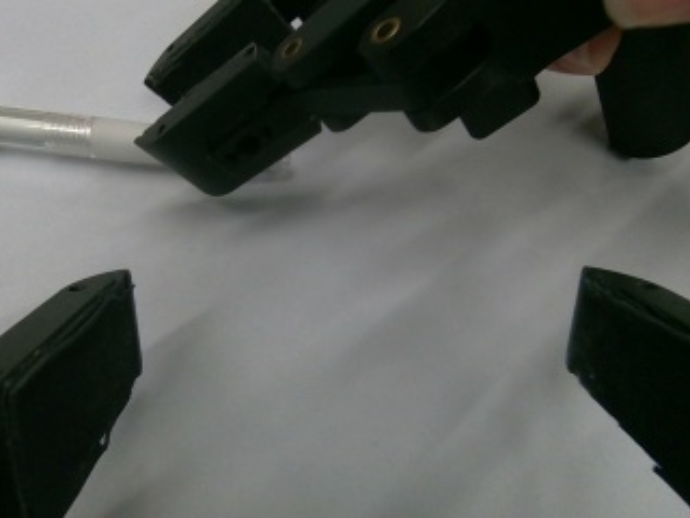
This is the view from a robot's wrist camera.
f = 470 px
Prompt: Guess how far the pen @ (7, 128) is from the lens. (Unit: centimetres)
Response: Roughly 12.0 centimetres.

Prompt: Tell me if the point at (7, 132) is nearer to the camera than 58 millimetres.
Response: no

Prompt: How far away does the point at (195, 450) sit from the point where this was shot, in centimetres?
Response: That's 9.9 centimetres.

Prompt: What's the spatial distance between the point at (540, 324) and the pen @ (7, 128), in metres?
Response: About 0.153 metres apart.

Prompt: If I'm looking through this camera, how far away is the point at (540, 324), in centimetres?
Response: It's 12.6 centimetres away.

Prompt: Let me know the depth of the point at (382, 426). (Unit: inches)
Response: Approximately 4.2 inches.

